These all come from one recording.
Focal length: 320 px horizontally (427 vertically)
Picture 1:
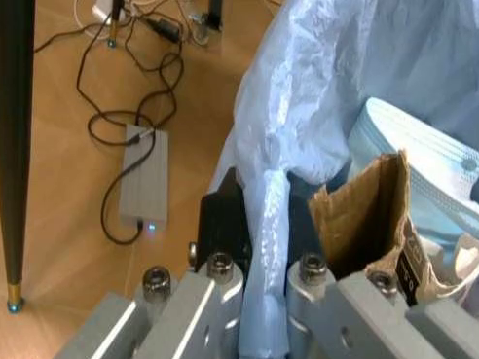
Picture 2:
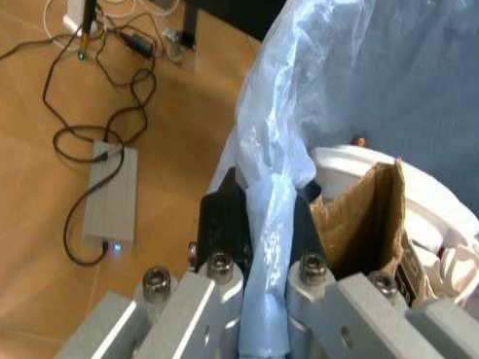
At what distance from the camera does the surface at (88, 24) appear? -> Somewhere near 101.1 cm.
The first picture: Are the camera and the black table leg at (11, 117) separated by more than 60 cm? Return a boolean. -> false
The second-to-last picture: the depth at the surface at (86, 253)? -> Maybe 76.7 cm.
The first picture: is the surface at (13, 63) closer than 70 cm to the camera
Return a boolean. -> true
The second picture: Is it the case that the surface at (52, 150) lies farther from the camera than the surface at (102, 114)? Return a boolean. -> false
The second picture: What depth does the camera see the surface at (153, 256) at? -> It's 87.1 cm away.
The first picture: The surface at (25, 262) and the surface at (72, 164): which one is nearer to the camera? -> Looks like the surface at (25, 262).
